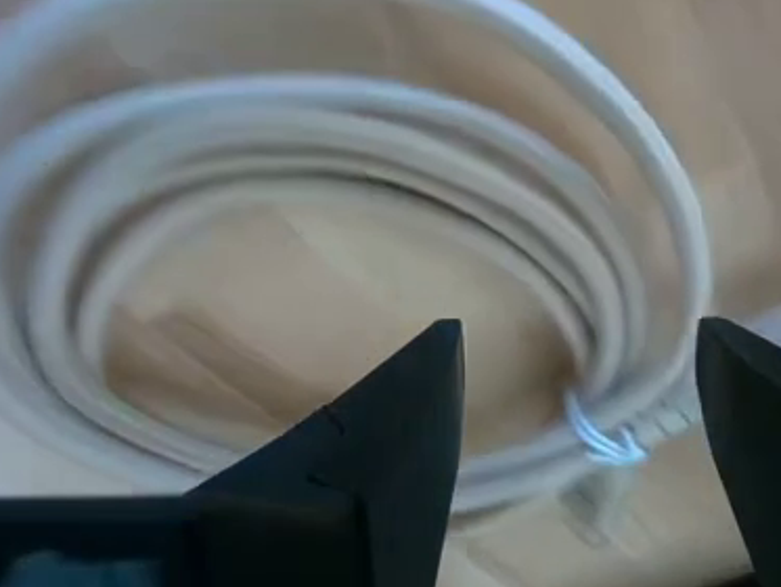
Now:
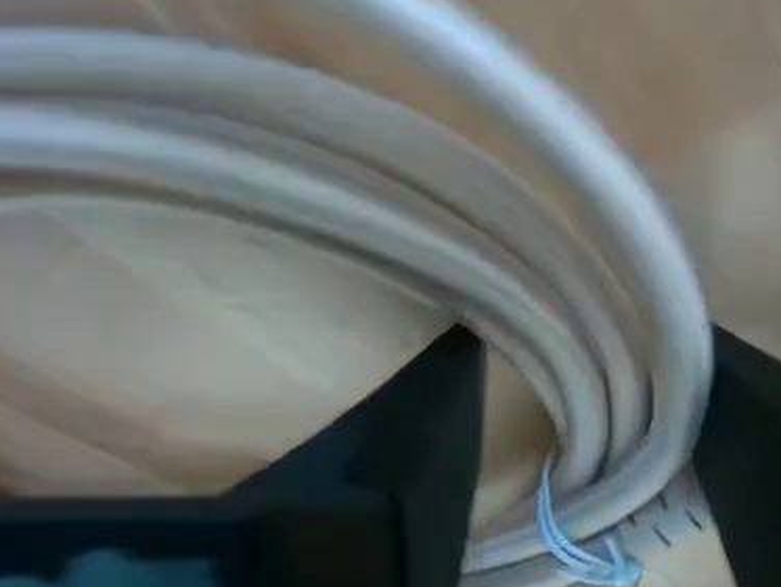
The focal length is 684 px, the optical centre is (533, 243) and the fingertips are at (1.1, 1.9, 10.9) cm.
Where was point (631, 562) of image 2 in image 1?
[639, 446]
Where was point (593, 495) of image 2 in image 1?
[611, 402]
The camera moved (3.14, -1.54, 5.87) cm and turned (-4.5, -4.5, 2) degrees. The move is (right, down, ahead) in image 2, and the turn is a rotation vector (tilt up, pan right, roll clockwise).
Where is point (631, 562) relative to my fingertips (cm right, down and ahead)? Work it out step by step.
In image 1: (639, 446)
Lens distortion: small
Corrected for the turn = (639, 446) rotated by (4.5, 4.5, -2) degrees = (698, 387)
Parallax in y = 387 − 562 = -175 px
Pixels from centre = 387 − 243 = 144 px
Depth = (focal length × move down − pixels from centre × move ahead) ÷ parallax = (684 × (-1.54) − 144 × 5.87) ÷ (-175) = (-1053.36 − 845.28) ÷ (-175) = -1898.64 ÷ (-175) = 10.8 cm
Right of the camera = (x − centre x) × depth ÷ focal length = (631 − 533) × 10.8 ÷ 684 = 1.5 cm
Down from the camera = (y − centre y) × depth ÷ focal length = (562 − 243) × 10.8 ÷ 684 = 5.0 cm
From the fingertips = (right, down, depth) − fingertips = (1.5, 5.0, 10.8) − (1.1, 1.9, 10.9) = (0.4, 3.1, -0.1) cm
Is that point where the fingertips would close? no
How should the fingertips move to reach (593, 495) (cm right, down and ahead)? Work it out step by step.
In image 1: (611, 402)
Lens distortion: small
Corrected for the turn = (611, 402) rotated by (4.5, 4.5, -2) degrees = (669, 344)
Parallax in y = 344 − 495 = -151 px
Pixels from centre = 344 − 243 = 101 px
Depth = (focal length × move down − pixels from centre × move ahead) ÷ parallax = (684 × (-1.54) − 101 × 5.87) ÷ (-151) = (-1053.36 − 592.87) ÷ (-151) = -1646.23 ÷ (-151) = 10.9 cm
Right of the camera = (x − centre x) × depth ÷ focal length = (593 − 533) × 10.9 ÷ 684 = 1.0 cm
Down from the camera = (y − centre y) × depth ÷ focal length = (495 − 243) × 10.9 ÷ 684 = 4.0 cm
From the fingertips = (right, down, depth) − fingertips = (1.0, 4.0, 10.9) − (1.1, 1.9, 10.9) = (-0.1, 2.1, 0.0) cm
Is that point where the fingertips would close? no
